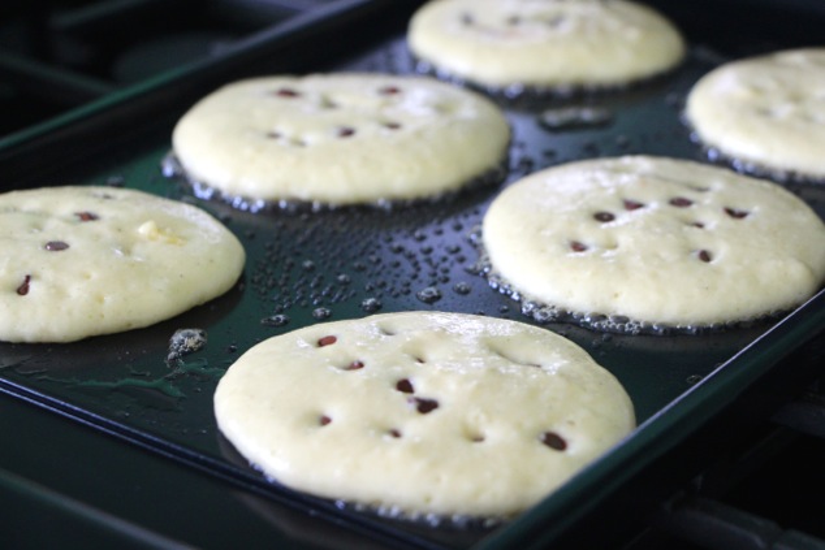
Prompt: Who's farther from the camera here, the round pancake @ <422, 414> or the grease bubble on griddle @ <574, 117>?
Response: grease bubble on griddle

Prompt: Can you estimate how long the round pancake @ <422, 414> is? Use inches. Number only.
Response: 4.1

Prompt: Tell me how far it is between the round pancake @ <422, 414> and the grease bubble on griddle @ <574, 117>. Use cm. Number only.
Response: 21.1

